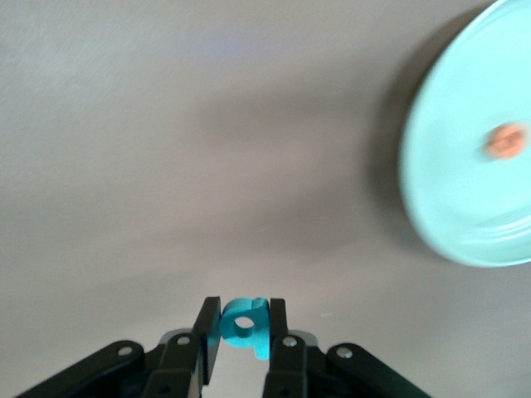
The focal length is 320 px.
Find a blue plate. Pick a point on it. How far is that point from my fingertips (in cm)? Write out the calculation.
Where the fingertips would meet: pixel (246, 317), depth ≈ 16.4 cm
Blue plate: pixel (467, 199), depth ≈ 24.7 cm
Forward = object depth − fingertip depth = 24.7 − 16.4 = 8.3 cm
Right of the fingertips ≈ 16.6 cm
Down from the fingertips ≈ -6.0 cm
Straight-line distance = √(forward² + right² + down²) = √(8.3² + 16.6² + (-6.0)²) = 19.5 cm
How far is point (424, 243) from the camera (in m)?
0.263
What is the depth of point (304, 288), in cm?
26.6
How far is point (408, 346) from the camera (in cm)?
30.4
